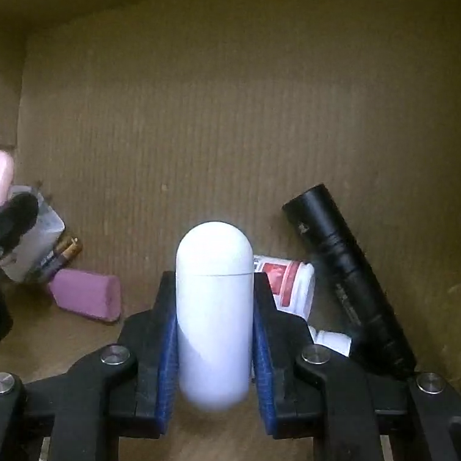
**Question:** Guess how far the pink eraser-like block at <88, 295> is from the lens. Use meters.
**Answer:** Roughly 0.185 m.

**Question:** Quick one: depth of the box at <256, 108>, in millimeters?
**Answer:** 161 mm or so.

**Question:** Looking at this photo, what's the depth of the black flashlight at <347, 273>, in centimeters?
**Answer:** Its depth is about 13.1 cm.

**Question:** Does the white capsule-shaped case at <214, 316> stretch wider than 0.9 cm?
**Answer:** yes

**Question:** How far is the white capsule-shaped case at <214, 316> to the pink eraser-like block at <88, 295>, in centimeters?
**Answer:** They're about 11.6 cm apart.

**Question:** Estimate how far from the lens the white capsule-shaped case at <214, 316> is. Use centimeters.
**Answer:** I'd estimate 9.4 cm.

